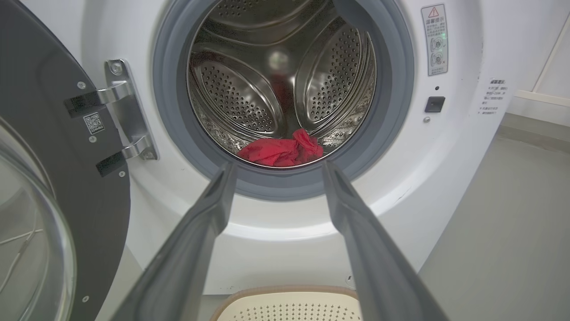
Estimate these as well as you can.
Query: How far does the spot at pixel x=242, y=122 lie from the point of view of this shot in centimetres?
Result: Around 73.1 centimeters
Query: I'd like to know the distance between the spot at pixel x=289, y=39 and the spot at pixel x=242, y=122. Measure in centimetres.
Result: Around 29.2 centimeters
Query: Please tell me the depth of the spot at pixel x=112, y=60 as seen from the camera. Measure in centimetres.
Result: Around 26.0 centimeters
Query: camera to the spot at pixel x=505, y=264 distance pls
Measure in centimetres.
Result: Around 58.3 centimeters
